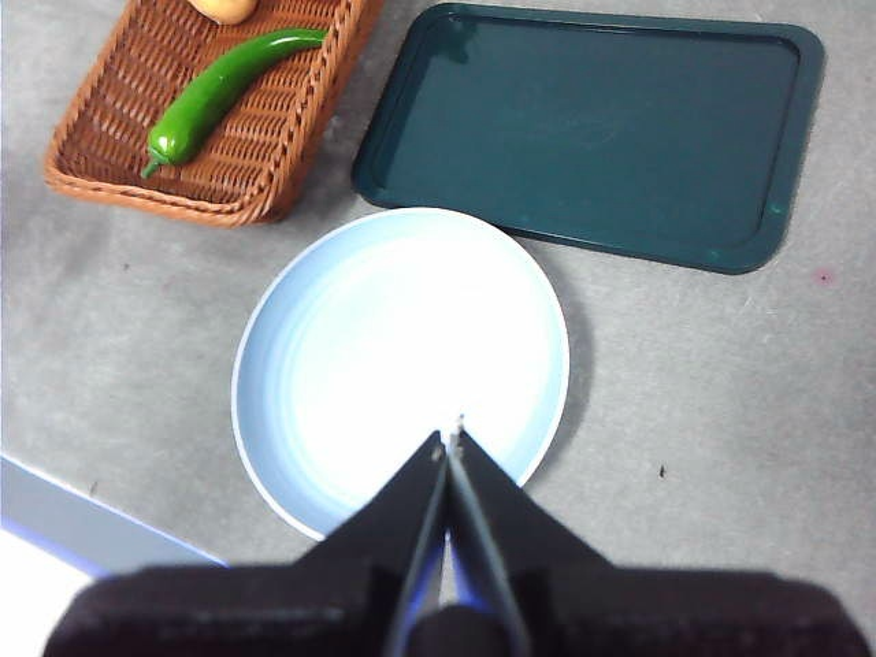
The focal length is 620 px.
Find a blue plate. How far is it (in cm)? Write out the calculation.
Location: (397, 356)
Edge pixels: (231, 407), (563, 319)
Size in pixels = √((563 - 231)² + (407 - 319)²) = 343 px
Physical size ≈ 19.8 cm
Distance = focal length · physical size / size in pixels = 620 · 19.8 / 343 = 35.8 cm
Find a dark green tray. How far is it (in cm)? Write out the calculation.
Location: (589, 129)
Edge pixels: (387, 80), (804, 158)
Size in pixels = √((804 - 387)² + (158 - 80)²) = 424 px
Physical size ≈ 27.1 cm
Distance = focal length · physical size / size in pixels = 620 · 27.1 / 424 = 39.6 cm
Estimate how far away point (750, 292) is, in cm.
33.1
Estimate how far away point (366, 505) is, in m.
0.095
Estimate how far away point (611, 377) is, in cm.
33.6
